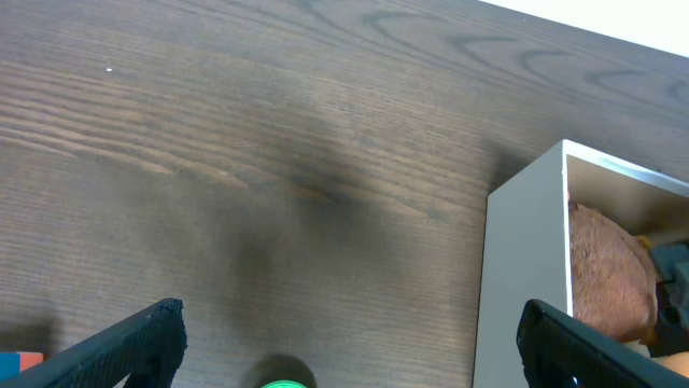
To reach the box located at column 637, row 195 in this image, which way should the brown plush toy located at column 614, row 269 go vertically?
Answer: up
Should the robot move its gripper left or right to get away from the box located at column 637, row 195?
Answer: left
Right or left? Which way must the brown plush toy located at column 614, row 269 be moved for it to appear horizontally centred in the photo?
Answer: left
Does moving the gripper forward 50 centimetres result in the fingertips passing the box located at column 637, row 195? (yes/no)
Answer: yes
